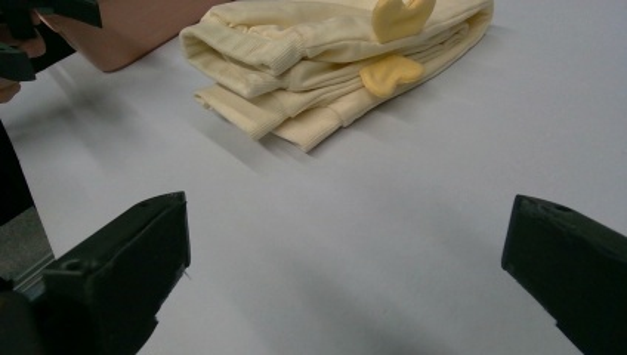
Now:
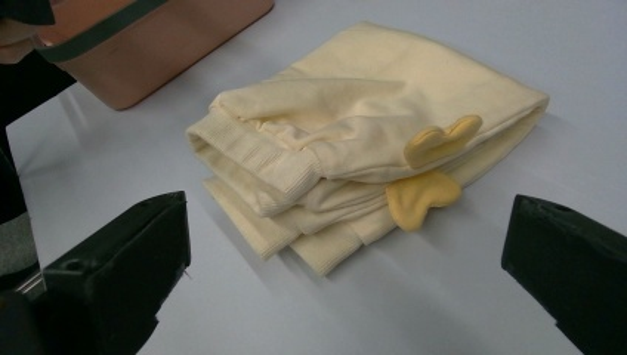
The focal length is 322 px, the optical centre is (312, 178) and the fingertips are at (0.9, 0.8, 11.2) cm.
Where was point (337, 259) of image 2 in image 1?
[320, 135]
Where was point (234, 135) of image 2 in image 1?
[224, 33]
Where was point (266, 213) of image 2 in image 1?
[255, 91]
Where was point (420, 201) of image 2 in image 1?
[390, 77]
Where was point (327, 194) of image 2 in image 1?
[308, 74]
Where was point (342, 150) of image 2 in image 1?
[319, 27]
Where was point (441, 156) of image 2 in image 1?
[404, 34]
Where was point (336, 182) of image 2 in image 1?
[315, 62]
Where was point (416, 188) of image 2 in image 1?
[386, 68]
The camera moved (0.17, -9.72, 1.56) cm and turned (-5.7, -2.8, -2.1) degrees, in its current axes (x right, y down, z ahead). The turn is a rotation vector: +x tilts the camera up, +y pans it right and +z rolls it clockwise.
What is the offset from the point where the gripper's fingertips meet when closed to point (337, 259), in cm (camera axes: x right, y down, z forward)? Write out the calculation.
Same point in image 1: (320, 135)
Lens distortion: small
Corrected for the turn = (320, 135) rotated by (5.7, 2.8, 2.1) degrees = (338, 102)
Shift in y = 102 - 259 = -157 px
Pixels from centre = 102 - 178 = -76 px
Depth = (focal length * move down - pixels from centre * move ahead) / shift = (322 * (-9.72) - (-76) * 1.56) / (-157) = (-3129.84 - (-118.56)) / (-157) = -3011.28 / (-157) = 19.2 cm
Right of the camera = (x - centre x) * depth / focal length = (337 - 312) * 19.2 / 322 = 1.5 cm
Down from the camera = (y - centre y) * depth / focal length = (259 - 178) * 19.2 / 322 = 4.8 cm
From the fingertips = (right, down, depth) - fingertips = (1.5, 4.8, 19.2) - (0.9, 0.8, 11.2) = (0.6, 4.0, 8.0) cm
If I closed now, would that point be between the fingertips? no
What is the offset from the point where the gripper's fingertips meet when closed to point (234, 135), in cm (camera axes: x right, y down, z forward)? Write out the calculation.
Same point in image 1: (224, 33)
Lens distortion: small
Corrected for the turn = (224, 33) rotated by (5.7, 2.8, 2.1) degrees = (243, -8)
Shift in y = -8 - 135 = -143 px
Pixels from centre = -8 - 178 = -186 px
Depth = (focal length * move down - pixels from centre * move ahead) / shift = (322 * (-9.72) - (-186) * 1.56) / (-143) = (-3129.84 - (-290.16)) / (-143) = -2839.68 / (-143) = 19.9 cm
Right of the camera = (x - centre x) * depth / focal length = (234 - 312) * 19.9 / 322 = -4.8 cm
Down from the camera = (y - centre y) * depth / focal length = (135 - 178) * 19.9 / 322 = -2.7 cm
From the fingertips = (right, down, depth) - fingertips = (-4.8, -2.7, 19.9) - (0.9, 0.8, 11.2) = (-5.7, -3.5, 8.7) cm
If I closed now, would that point be between the fingertips? no
